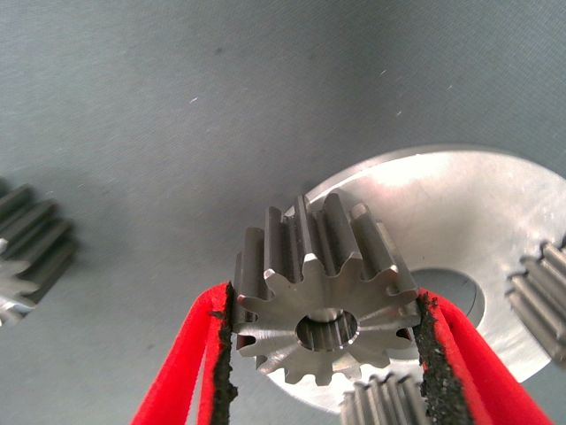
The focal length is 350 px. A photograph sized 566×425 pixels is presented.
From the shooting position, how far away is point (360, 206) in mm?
111

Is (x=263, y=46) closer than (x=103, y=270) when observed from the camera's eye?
Yes

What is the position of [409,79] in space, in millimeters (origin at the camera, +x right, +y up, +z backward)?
(36, 41, -102)

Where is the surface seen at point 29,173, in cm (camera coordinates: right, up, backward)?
(-8.7, 1.4, -11.5)

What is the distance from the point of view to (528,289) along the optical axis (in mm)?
122

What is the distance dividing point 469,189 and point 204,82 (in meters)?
0.089

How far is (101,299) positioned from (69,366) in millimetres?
50

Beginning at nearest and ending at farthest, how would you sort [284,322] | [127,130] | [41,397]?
[284,322]
[127,130]
[41,397]

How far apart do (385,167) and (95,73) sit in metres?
0.091

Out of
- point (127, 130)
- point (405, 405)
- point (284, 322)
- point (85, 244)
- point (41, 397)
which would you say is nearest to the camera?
point (284, 322)

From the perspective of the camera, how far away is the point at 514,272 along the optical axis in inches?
5.01

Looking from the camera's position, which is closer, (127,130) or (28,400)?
(127,130)

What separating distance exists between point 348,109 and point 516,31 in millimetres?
51

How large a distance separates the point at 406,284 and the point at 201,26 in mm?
87

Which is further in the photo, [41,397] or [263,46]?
[41,397]

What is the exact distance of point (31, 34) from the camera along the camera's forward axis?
94 millimetres

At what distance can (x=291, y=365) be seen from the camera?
0.304 ft

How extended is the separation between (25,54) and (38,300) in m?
0.076

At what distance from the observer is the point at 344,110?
0.106 m

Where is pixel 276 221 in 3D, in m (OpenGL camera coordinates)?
(-0.004, -0.001, -0.099)

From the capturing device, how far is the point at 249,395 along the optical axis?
0.584ft

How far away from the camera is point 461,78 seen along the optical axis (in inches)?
4.04

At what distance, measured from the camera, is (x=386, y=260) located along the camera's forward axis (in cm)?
8.0
